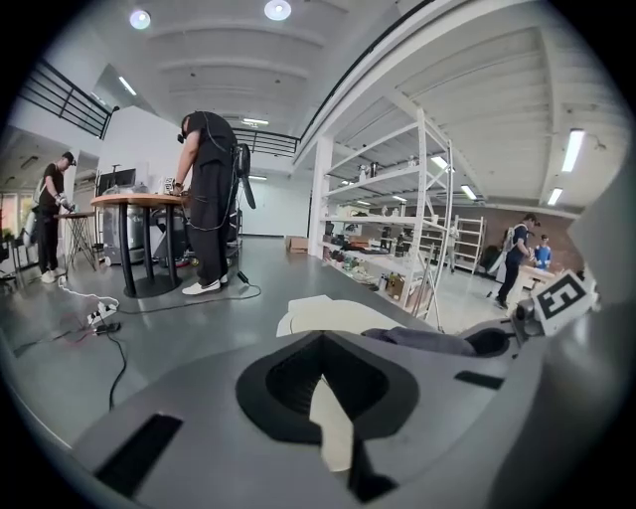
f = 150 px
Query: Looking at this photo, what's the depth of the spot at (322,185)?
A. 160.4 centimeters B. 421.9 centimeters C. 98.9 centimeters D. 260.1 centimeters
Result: D
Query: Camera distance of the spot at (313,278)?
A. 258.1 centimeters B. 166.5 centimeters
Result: B
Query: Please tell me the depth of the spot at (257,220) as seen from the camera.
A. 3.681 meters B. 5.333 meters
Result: B
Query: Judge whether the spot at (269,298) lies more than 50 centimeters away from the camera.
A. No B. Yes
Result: B
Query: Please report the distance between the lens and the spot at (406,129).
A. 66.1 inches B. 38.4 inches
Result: B
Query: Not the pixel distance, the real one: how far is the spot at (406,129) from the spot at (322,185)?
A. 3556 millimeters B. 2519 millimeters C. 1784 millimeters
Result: C
